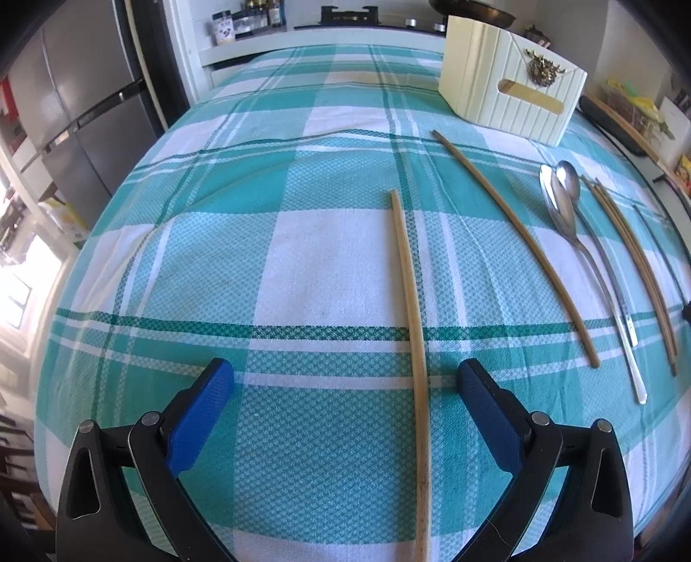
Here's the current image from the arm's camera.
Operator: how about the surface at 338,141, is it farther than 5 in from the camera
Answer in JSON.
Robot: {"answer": true}
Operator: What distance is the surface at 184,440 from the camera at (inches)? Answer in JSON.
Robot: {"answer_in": 2.5}
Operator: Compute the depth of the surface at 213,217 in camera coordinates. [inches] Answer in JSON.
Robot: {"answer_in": 6.2}
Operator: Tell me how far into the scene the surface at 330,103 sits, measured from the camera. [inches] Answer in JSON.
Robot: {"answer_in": 9.8}
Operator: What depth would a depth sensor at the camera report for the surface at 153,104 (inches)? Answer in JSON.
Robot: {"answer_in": 19.2}
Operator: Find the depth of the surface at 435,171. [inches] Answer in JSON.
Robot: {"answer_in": 7.1}
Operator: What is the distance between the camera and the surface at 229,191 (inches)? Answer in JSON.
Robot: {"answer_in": 6.7}
